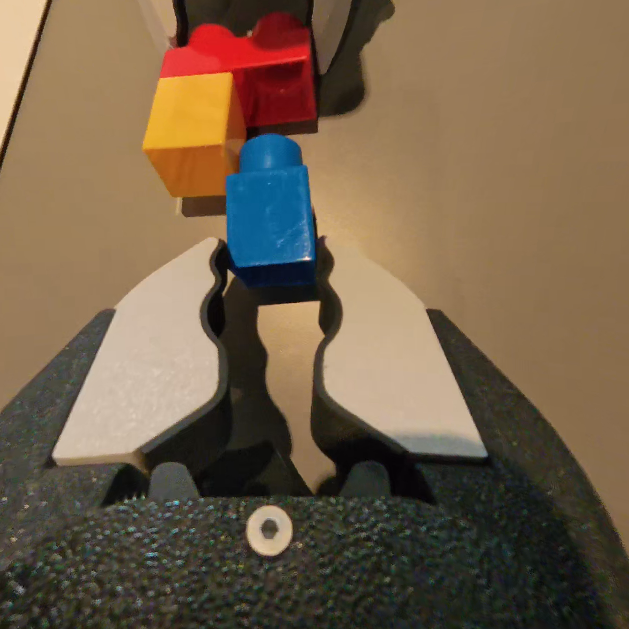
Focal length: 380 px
Q1. What's the straight distance from the blue one-stud block at column 269, row 215 over to the tan table at column 529, row 166?
A1. About 114 mm

Q2. How much distance separates the camera from the spot at pixel column 295, row 538?
A2. About 52 mm

Q3. How far are the spot at pixel column 138, row 109 and the spot at pixel column 30, row 183 from each other?
A3. About 68 mm

